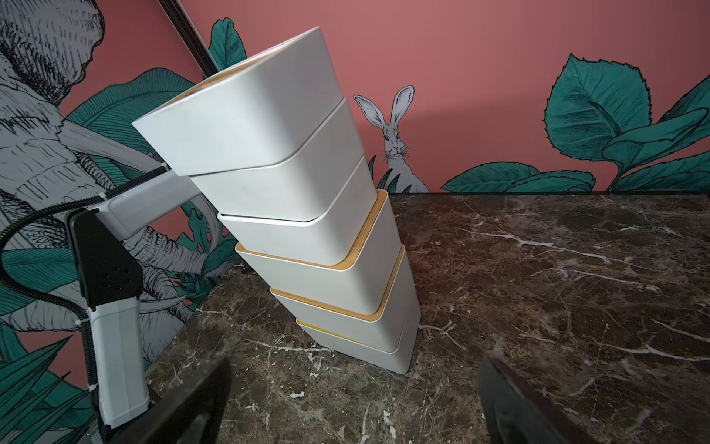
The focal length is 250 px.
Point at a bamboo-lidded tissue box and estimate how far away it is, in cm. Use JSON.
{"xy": [247, 116], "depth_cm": 17.3}
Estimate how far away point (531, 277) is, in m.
0.47
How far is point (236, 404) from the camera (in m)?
0.51
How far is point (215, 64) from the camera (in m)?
0.79
